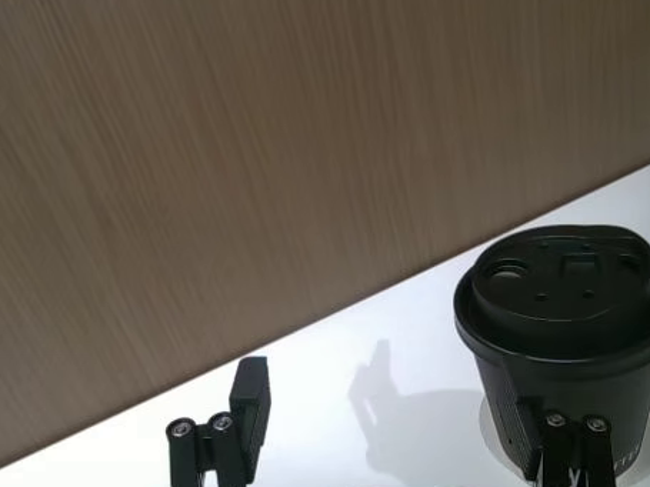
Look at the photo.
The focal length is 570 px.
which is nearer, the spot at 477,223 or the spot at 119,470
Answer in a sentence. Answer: Checking the spot at 477,223 against the spot at 119,470, the one with less depth is the spot at 119,470.
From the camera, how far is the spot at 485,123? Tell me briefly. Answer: The scene depth at the spot at 485,123 is 16.3 inches.
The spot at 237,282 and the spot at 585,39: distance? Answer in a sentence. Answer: The distance separating the spot at 237,282 and the spot at 585,39 is roughly 12.4 inches.
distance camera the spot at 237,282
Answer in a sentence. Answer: Relative to the camera, the spot at 237,282 sits at a depth of 15.4 inches.
